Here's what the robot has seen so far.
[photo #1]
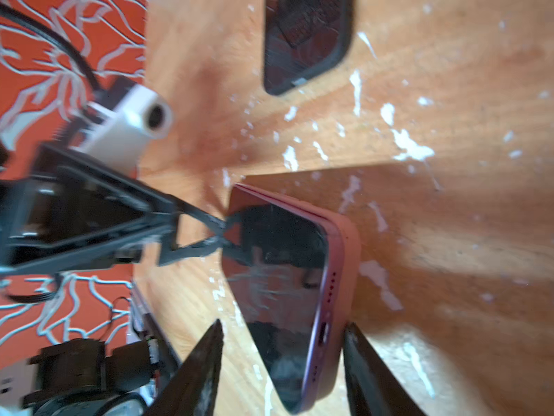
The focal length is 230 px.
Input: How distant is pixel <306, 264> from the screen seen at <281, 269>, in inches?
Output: 0.8 inches
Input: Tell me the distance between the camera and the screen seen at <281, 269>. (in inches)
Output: 4.5 inches
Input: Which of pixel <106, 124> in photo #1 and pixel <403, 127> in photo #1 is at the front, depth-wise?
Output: Pixel <403, 127> in photo #1
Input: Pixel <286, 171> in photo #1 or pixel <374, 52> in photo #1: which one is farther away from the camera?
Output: Pixel <286, 171> in photo #1
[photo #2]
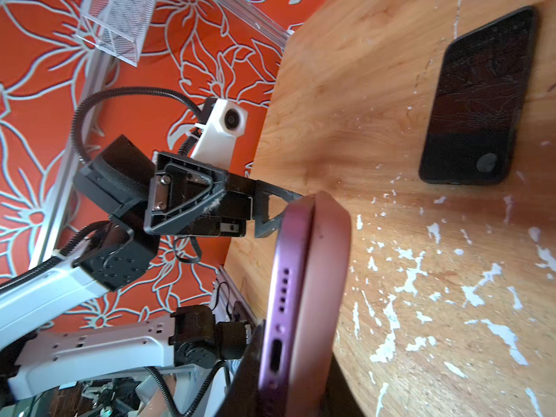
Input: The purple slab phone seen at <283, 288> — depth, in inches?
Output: 2.3 inches
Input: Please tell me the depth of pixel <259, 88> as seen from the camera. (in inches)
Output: 30.1 inches
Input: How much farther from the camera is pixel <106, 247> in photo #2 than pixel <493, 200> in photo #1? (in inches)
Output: 8.1 inches
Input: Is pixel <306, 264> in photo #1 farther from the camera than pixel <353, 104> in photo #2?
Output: No
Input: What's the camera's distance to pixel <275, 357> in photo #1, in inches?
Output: 4.4 inches
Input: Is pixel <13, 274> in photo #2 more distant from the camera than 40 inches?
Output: No
